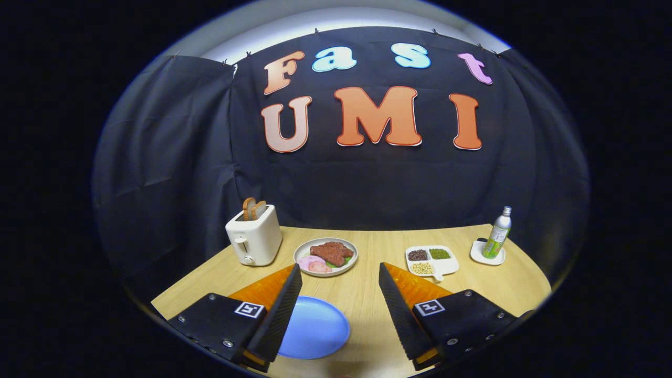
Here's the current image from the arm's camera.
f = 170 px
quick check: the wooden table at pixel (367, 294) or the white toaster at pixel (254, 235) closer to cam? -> The wooden table, I think.
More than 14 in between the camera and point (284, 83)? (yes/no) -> yes
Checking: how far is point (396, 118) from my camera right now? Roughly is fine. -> Somewhere near 61 cm.
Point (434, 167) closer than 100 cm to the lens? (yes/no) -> yes
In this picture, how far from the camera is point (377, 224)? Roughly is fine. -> About 78 cm from the camera.
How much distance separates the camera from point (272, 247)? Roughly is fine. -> 52 cm or so.
